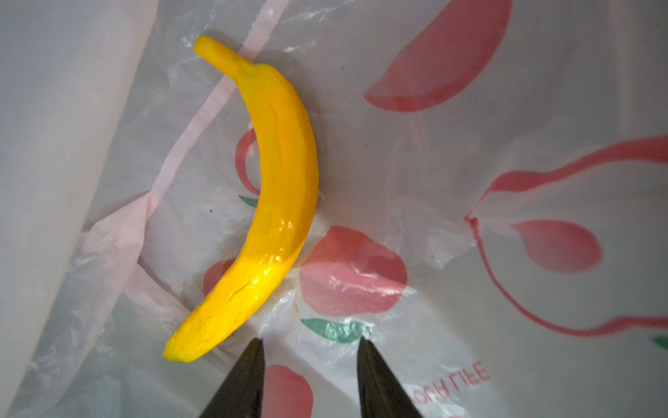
Input: Checking: how far is the spot at pixel (379, 68) from the spot at pixel (123, 217)?
[A] 70.7 cm
[B] 19.6 cm
[C] 37.2 cm
Output: B
Input: Say the depth of the spot at pixel (379, 68).
[A] 22.7 cm
[B] 12.3 cm
Output: B
Input: Compute the depth of the spot at pixel (477, 406) in camera coordinates.
[A] 2.8 cm
[B] 15.7 cm
[C] 8.8 cm
[D] 4.9 cm
Output: B
